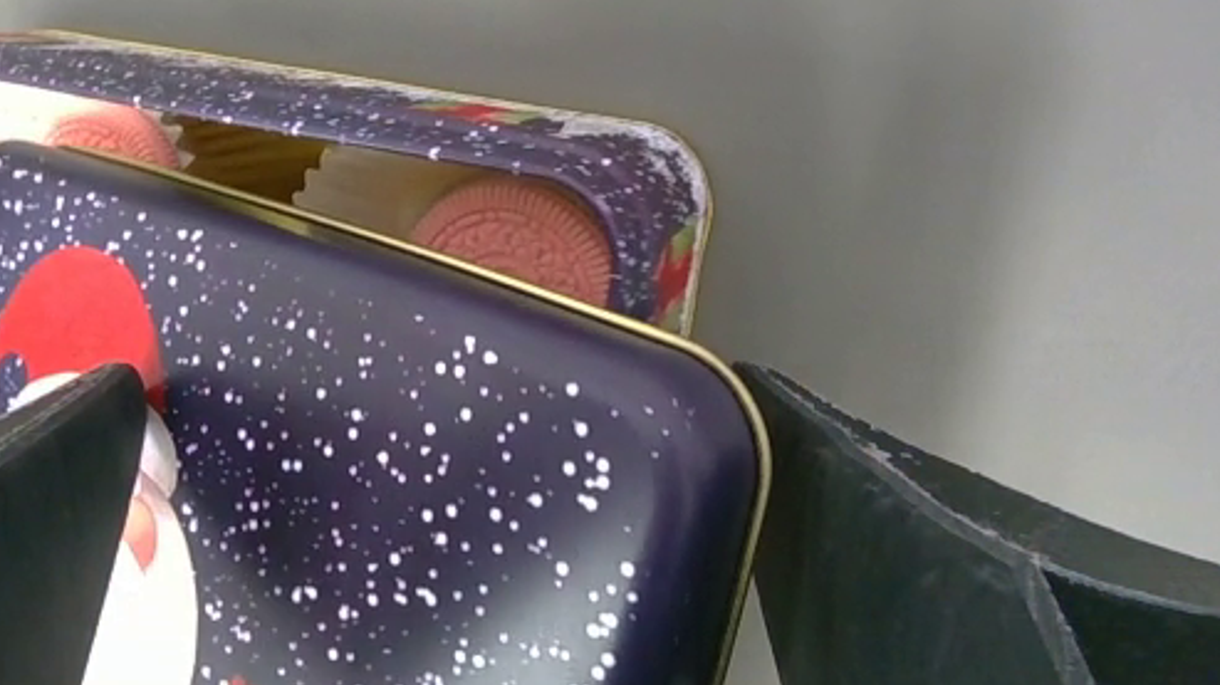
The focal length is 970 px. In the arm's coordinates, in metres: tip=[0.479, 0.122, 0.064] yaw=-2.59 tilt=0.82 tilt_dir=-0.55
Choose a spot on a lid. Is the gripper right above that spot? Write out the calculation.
Lid: at (407, 493)
Spot straight below the gripper: (450, 376)
Gap right in the picture ~ 0.010 m, ignoring height (the point only appears left of the landing spot because of the viewpoint)
Gap up in the picture ~ -0.005 m
Picture right, in the arm's axes = (cos(yaw), sin(yaw)) = (cos(-2.59), sin(-2.59)) = (-0.852, -0.524)
Picture up, in the arm's axes = (-sin(yaw), cos(yaw)) = (0.524, -0.852)
Move = gap right * picture right + gap up * picture up = 0.010 * (-0.852, -0.524) + (-0.005) * (0.524, -0.852) = (-0.011, -0.001) m
New position = tip + move = (0.479, 0.122) + (-0.011, -0.001) = (0.468, 0.121) m
Distance to move = sqrt((-0.011)**2 + (-0.001)**2) = 0.011 m
Lined up (within 0.02 m)? 0.011 < 0.02, so yes
